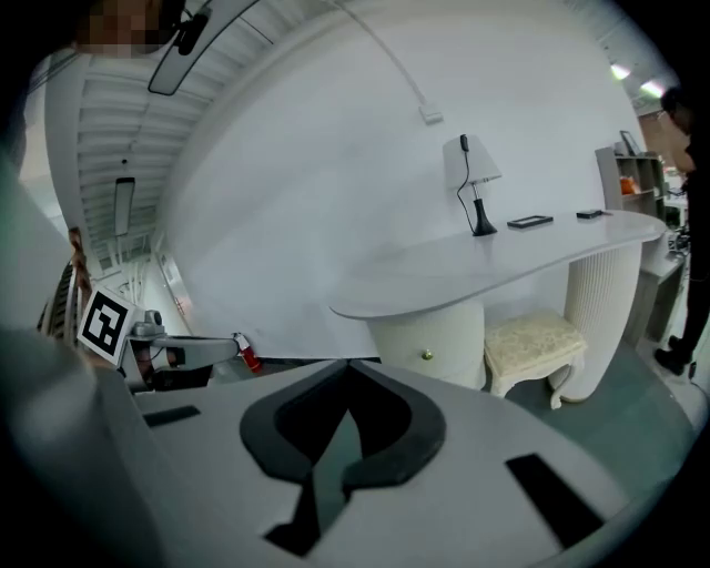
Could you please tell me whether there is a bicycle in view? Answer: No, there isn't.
Given 40 centimetres, is the spot at [325, 281] nearer the camera than that? Yes or no? Answer: no
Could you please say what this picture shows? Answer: It is a wide-angle view over a dark gripper, facing a white-walled room with a curved-top table and a stool.
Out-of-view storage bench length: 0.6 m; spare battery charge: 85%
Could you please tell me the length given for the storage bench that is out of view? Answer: The storage bench's given length is 0.6 m.
Is it the spot at [493, 384] or the lamp near [476, 182] that's closer to the camera? Answer: the spot at [493, 384]
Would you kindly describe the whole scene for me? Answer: A fisheye view from a gripper shows an indoor space with white walls and a pale table whose curved top rests on rounded bases. A table lamp and two flat dark objects sit on the table, and a cushioned stool is tucked beneath it. Someone in dark clothing stands at the right edge, and a black-and-white square marker is visible on the left.
